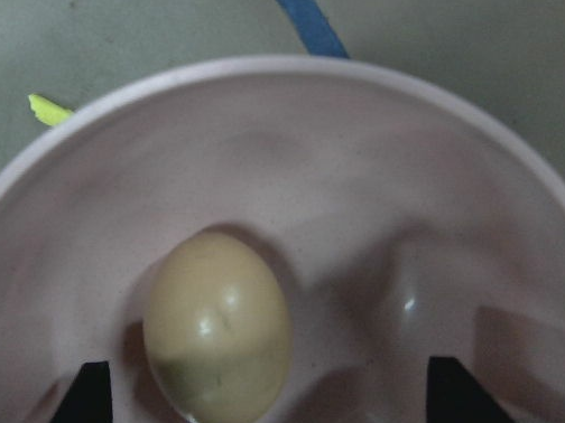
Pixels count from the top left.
<question>If I nudge the tiny yellow fleck at (48, 111) horizontally to decrease its separation from the gripper, does it move left or right?
A. right
B. left</question>
<answer>A. right</answer>
<question>If the left half of the photo were blacked out, could you still see the tiny yellow fleck at (48, 111)?
A. yes
B. no</question>
<answer>B. no</answer>
